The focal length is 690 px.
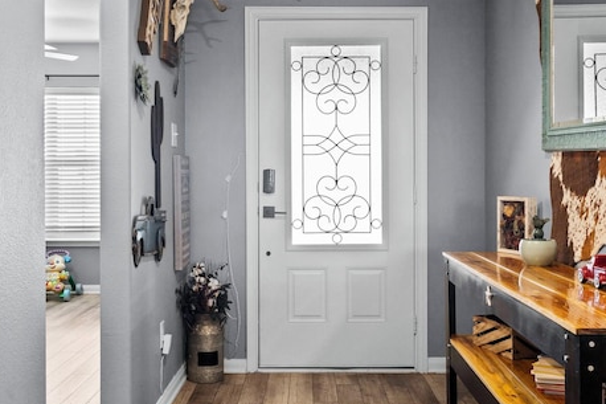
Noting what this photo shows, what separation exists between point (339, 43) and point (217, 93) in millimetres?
807

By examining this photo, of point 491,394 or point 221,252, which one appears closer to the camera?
point 491,394

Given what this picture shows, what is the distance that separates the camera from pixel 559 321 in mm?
1779

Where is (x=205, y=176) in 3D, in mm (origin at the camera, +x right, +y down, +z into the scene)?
(-597, -155, 4228)

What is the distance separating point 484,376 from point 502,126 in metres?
1.65

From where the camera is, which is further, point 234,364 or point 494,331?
point 234,364

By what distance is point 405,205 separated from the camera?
13.9ft

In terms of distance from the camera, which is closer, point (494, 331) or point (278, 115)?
point (494, 331)

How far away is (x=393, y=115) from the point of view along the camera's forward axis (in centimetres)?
420

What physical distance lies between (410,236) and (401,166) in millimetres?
434

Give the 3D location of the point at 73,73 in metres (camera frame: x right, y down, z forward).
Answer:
(-2.33, -1.30, 6.97)

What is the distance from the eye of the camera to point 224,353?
13.9ft

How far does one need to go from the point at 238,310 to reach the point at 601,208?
93.3 inches

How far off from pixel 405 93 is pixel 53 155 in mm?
4320

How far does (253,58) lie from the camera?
4186 mm

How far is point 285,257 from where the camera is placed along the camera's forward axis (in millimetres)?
4250

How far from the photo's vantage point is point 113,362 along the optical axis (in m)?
2.93

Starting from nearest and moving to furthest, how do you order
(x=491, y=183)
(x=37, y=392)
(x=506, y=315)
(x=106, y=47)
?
(x=37, y=392) → (x=506, y=315) → (x=106, y=47) → (x=491, y=183)

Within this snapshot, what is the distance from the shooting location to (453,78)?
422 centimetres

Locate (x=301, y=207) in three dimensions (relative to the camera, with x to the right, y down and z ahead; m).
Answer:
(-0.01, 0.03, 4.23)

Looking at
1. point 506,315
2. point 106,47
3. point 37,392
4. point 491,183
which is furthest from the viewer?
point 491,183

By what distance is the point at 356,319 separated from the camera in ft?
14.0

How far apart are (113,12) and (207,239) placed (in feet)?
5.68
